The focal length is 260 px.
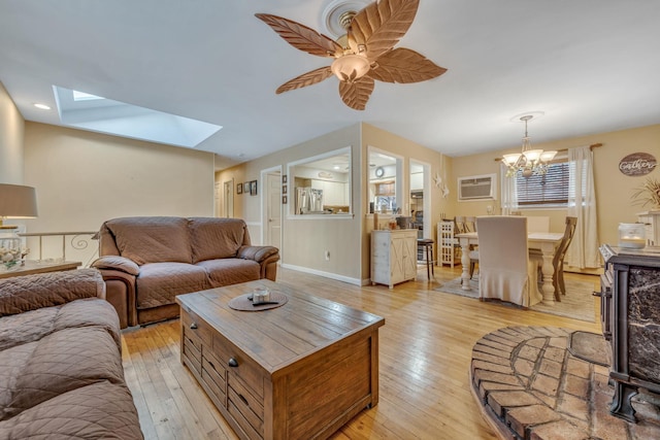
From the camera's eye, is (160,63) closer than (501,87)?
Yes

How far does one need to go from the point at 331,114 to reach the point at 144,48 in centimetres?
208

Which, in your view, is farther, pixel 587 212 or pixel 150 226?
pixel 587 212

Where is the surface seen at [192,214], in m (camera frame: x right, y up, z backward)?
(-2.81, 0.11, -5.32)

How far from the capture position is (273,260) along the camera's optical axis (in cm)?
334

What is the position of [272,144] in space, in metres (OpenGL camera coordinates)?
(-1.11, 1.46, -5.04)

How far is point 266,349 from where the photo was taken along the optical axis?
1100 mm

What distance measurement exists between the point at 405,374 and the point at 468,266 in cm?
241

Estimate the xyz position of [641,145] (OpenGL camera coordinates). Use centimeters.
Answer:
(475, 113, -396)

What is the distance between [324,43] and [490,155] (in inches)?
204

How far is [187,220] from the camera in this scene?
3484 millimetres

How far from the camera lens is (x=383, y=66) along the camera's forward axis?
175cm

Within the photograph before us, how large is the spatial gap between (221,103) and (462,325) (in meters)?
3.62

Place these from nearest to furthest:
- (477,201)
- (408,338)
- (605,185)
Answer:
(408,338) < (605,185) < (477,201)

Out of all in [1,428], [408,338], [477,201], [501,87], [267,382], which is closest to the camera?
[1,428]

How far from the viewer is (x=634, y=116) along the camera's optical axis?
356 cm

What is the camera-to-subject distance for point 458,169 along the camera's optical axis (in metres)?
5.93

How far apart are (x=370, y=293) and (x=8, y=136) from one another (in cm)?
456

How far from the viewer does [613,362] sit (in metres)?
1.13

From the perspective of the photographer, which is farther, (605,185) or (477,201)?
(477,201)

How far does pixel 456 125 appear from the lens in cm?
392

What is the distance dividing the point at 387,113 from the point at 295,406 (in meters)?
3.41

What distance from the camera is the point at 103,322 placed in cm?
131
